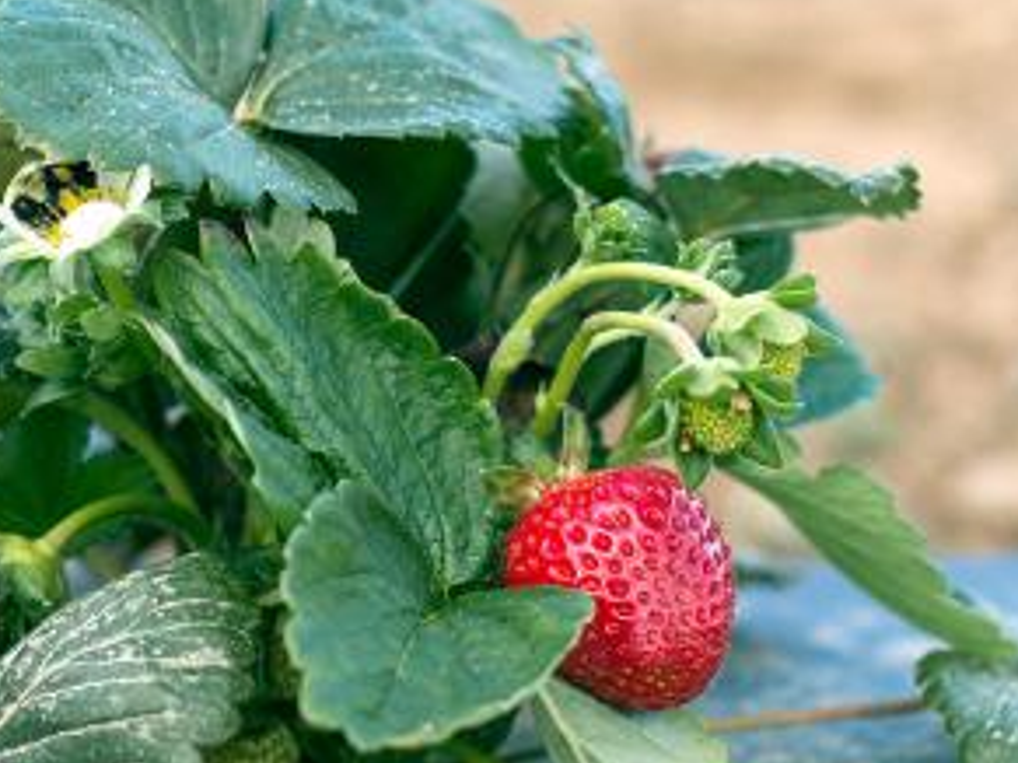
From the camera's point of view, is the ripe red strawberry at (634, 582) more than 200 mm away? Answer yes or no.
Yes
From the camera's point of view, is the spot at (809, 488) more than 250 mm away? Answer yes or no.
Yes
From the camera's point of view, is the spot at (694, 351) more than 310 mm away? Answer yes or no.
Yes
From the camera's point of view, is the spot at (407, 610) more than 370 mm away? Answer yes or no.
Yes
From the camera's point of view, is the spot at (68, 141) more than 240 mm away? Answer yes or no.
Yes
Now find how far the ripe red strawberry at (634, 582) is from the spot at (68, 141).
About 9.2 cm
